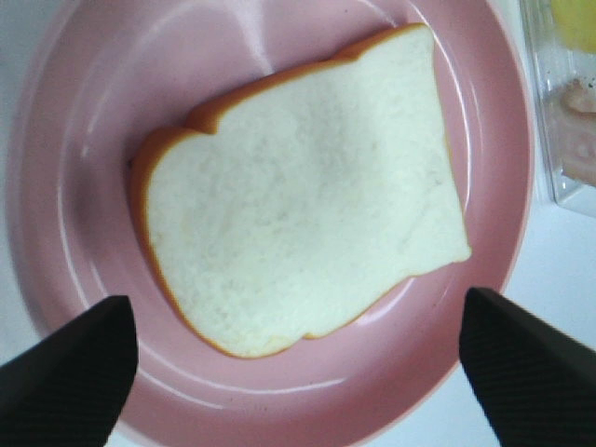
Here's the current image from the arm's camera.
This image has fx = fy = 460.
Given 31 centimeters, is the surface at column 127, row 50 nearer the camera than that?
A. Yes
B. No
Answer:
A.
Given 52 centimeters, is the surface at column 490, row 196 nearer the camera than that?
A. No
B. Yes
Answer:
B.
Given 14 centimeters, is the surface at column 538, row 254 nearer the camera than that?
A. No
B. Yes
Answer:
A.
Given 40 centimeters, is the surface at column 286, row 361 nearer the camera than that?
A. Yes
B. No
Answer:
A.
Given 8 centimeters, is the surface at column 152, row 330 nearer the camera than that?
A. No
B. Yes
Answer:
A.
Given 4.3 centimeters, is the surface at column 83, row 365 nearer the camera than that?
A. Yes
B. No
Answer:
B.
